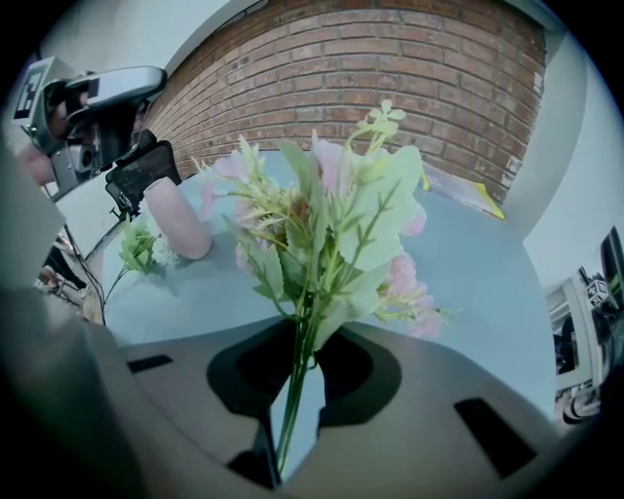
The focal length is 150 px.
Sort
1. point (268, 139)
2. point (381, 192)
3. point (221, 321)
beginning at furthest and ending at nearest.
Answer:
point (268, 139) → point (221, 321) → point (381, 192)

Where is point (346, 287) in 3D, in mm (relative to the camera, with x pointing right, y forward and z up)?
(23, 86, -27)

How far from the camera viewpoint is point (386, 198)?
0.256 ft

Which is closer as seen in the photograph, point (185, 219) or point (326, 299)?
point (326, 299)

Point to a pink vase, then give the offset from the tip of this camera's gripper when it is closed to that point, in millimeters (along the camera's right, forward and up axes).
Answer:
(179, 219), offset (-163, 49, 86)

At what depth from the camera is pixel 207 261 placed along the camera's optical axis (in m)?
0.198

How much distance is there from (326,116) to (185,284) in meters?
0.629

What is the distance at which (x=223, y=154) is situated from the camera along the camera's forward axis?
0.774 meters

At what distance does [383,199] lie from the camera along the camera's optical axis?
0.078 meters

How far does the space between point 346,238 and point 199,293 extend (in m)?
0.197

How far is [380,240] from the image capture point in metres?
0.082

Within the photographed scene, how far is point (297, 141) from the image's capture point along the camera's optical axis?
549mm

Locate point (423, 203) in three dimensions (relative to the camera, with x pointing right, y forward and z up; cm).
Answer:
(24.8, 26.7, 9.0)

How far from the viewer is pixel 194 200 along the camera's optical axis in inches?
13.99

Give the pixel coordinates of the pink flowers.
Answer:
(332,195)

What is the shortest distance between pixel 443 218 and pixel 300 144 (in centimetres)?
57.8

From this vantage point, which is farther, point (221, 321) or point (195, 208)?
point (195, 208)

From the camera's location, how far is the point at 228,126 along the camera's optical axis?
61.2 centimetres

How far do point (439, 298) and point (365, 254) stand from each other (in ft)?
0.477
